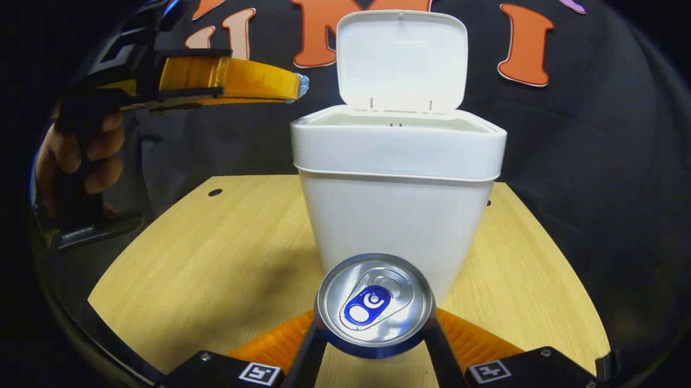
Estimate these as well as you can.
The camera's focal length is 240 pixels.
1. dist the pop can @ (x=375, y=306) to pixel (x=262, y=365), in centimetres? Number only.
6.7
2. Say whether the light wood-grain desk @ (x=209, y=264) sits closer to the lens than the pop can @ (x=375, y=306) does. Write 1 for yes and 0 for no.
0
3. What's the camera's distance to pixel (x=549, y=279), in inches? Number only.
10.6
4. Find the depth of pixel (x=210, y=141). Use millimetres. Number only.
703
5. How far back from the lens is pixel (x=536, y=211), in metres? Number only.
0.531
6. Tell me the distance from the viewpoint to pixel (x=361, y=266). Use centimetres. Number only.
12.2
